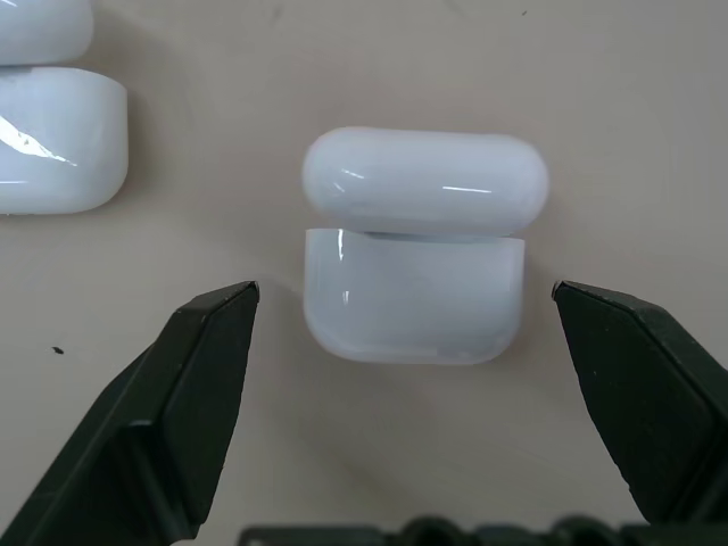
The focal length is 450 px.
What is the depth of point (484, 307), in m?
0.10
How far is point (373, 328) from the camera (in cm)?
9.4
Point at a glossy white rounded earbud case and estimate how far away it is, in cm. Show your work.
Pixel: (418, 281)
Edge pixels: (415, 363), (428, 132)
Span in the image = sqrt((428 - 415)^2 + (363 - 132)^2) = 231 px
Physical span ≈ 4.7 cm
Distance from the camera = focal length * physical span / span in the image = 450 * 4.7 / 231 = 9.2 cm
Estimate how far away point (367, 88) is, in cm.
11.0
